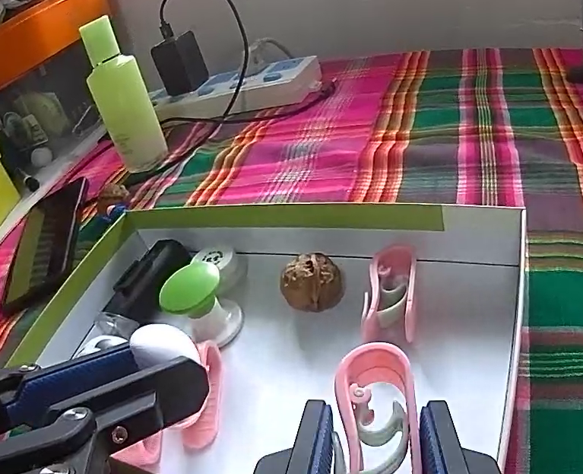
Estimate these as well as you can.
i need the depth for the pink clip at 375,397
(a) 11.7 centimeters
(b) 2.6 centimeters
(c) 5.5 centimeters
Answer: a
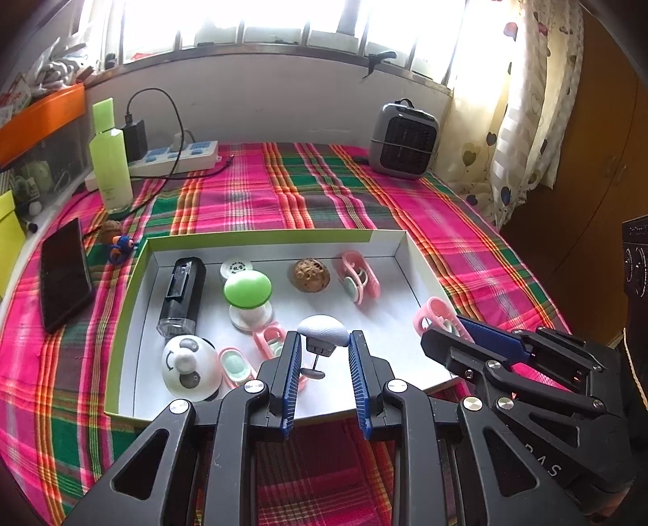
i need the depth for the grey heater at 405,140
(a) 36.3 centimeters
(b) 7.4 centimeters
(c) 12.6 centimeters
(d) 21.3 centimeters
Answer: a
